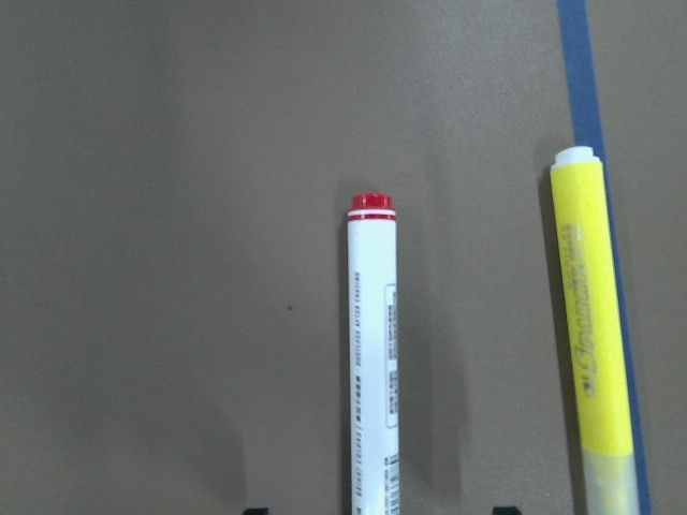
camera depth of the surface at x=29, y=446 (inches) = 6.6
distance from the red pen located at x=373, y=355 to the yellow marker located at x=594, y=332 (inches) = 2.7
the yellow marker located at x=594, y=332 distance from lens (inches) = 6.0
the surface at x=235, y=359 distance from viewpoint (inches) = 6.6
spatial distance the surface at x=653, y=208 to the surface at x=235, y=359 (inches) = 5.9
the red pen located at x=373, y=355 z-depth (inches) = 6.0
